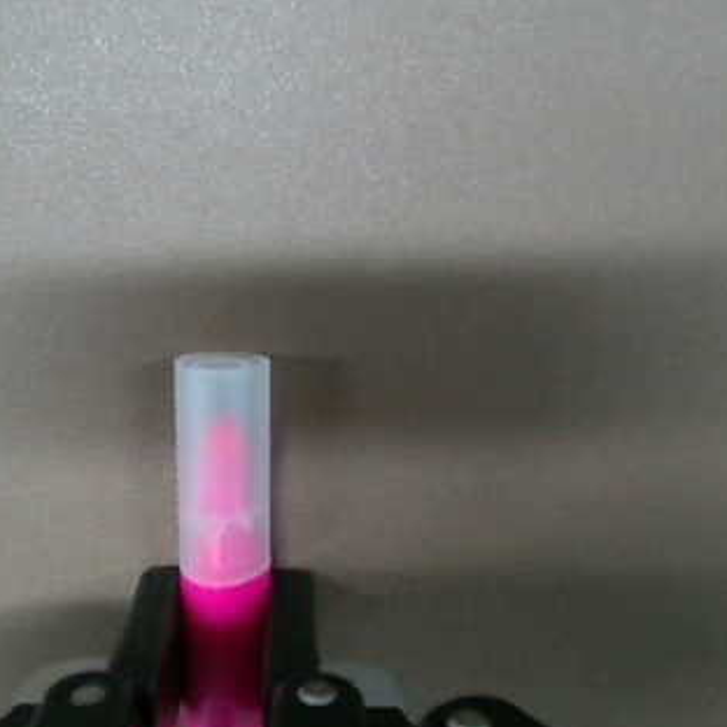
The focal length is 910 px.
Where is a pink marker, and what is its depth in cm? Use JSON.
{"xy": [222, 392], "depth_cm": 13.8}
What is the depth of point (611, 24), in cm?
14.3
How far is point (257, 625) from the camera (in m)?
0.144
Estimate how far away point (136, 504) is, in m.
0.154
